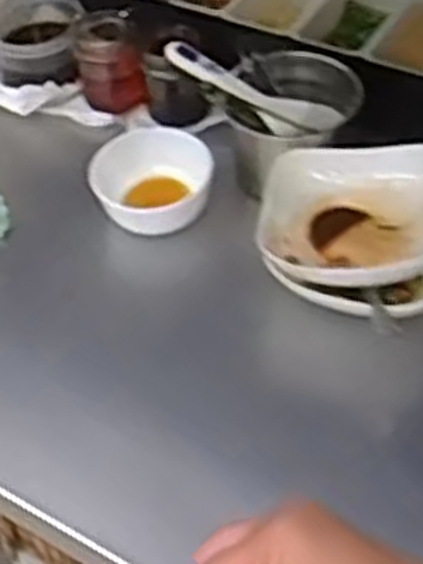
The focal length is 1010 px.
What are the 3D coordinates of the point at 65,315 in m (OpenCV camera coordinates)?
(-0.125, 0.028, 0.867)

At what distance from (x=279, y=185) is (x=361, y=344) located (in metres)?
0.148

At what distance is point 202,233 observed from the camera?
91.1 cm

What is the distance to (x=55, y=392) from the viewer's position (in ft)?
2.714

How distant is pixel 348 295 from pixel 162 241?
20.0 cm

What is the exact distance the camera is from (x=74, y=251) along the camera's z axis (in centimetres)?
89.7

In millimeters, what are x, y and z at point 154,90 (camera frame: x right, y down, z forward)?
(-56, -186, 970)

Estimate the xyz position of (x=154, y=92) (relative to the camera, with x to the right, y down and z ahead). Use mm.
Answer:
(-56, -185, 970)

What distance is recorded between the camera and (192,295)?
882mm

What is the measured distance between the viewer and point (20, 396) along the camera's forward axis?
0.822 m

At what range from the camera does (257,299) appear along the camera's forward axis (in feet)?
2.874

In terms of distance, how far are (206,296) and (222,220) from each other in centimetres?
8.4

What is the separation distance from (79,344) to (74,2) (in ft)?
1.337

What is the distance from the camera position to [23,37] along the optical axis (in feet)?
3.431

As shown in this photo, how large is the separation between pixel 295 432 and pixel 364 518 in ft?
0.273

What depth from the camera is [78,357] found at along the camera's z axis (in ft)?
2.776

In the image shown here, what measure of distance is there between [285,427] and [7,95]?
44.2 centimetres

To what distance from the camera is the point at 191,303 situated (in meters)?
0.878
